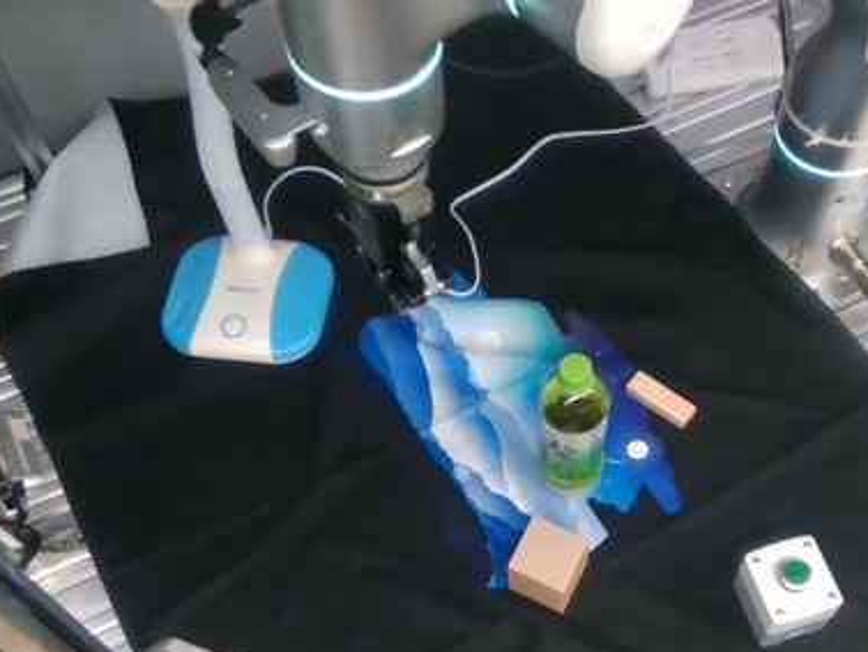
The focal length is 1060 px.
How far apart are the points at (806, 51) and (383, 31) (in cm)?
52.6
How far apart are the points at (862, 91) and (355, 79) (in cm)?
53.1
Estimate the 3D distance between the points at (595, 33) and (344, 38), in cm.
14.9
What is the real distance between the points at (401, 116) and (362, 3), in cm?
10.2
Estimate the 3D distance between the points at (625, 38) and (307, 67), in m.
0.201
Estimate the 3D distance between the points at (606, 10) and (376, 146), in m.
0.192
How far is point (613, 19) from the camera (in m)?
0.620
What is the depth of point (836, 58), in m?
0.978
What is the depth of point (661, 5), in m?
0.635
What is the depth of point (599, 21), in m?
0.622
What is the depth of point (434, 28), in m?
0.673
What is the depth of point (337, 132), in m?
0.713
